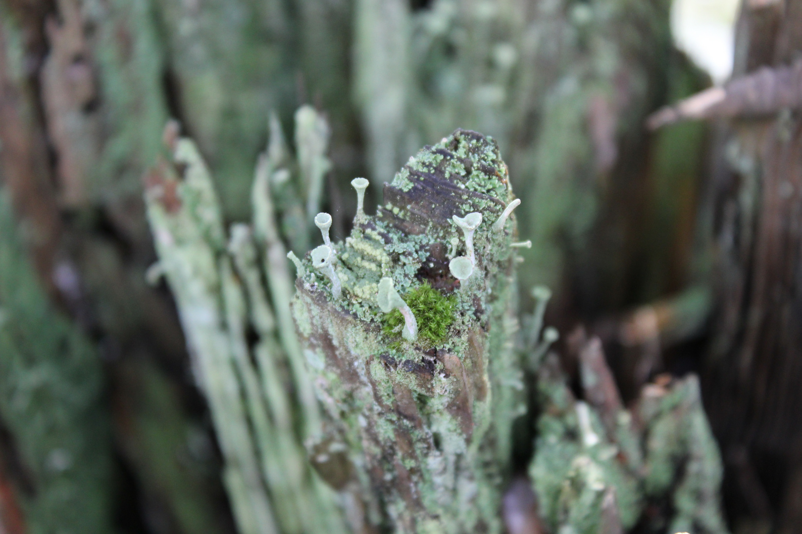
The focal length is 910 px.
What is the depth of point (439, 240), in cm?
23.4
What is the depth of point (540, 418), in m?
0.296
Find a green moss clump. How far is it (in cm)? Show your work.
Position in the image: (424, 314)
Edge pixels: (381, 325), (455, 306)
Apparent span = sqrt((455 - 381)^2 + (325 - 306)^2) = 76 px
True span ≈ 1.9 cm
Distance from the camera = focal length * true span / apparent span = 910 * 1.9 / 76 = 22.8 cm
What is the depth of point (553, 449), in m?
0.286
